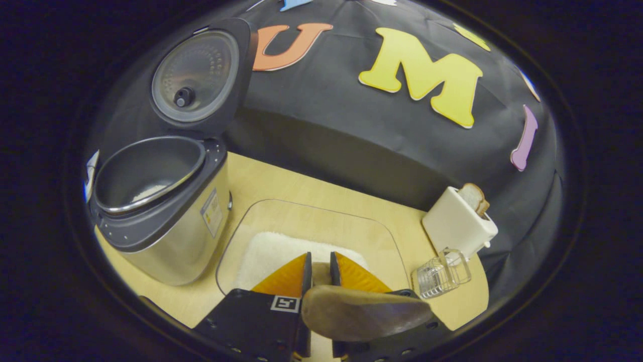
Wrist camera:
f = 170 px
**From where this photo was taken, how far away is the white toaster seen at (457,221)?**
0.292 meters

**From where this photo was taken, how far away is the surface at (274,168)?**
0.517 meters

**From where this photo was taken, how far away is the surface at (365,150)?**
0.430 meters

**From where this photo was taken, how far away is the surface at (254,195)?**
0.384 meters

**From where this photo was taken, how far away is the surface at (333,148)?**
0.459 meters

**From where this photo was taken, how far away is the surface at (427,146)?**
0.356 meters

